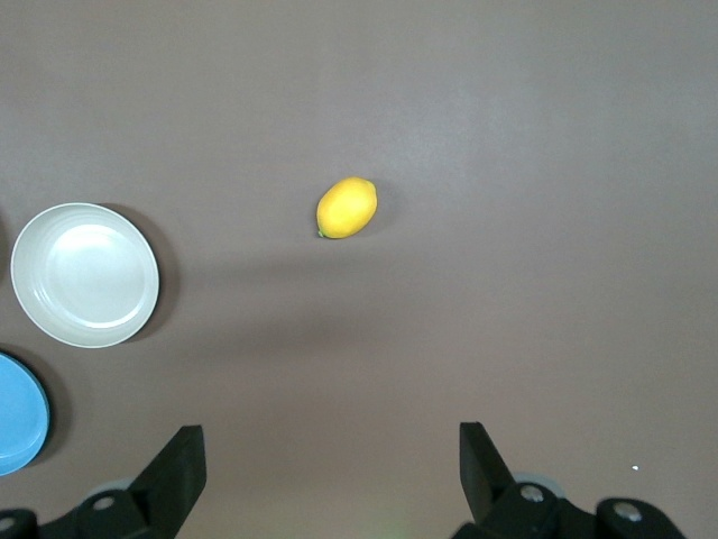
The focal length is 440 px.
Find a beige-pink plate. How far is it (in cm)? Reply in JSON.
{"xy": [85, 274], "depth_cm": 59.9}
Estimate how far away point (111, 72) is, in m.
0.56
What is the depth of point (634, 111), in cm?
56.1
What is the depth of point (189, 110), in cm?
56.9
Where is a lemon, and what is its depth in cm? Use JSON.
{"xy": [347, 207], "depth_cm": 52.0}
